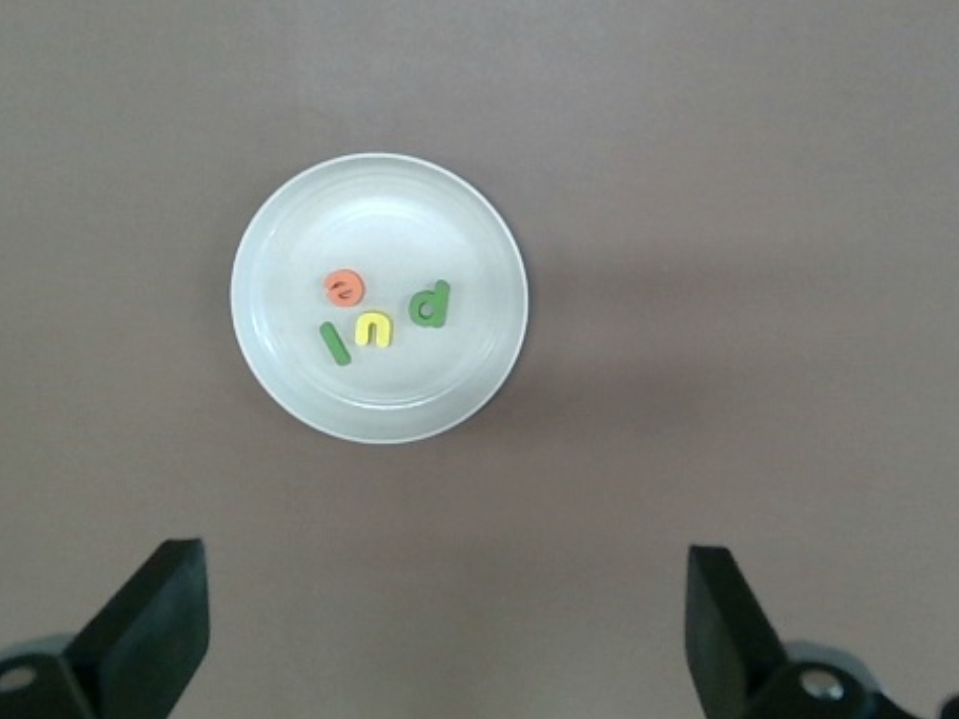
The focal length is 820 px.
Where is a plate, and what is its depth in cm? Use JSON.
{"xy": [379, 274], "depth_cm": 55.9}
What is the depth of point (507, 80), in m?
0.544
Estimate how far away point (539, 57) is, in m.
0.541
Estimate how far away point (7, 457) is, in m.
0.586
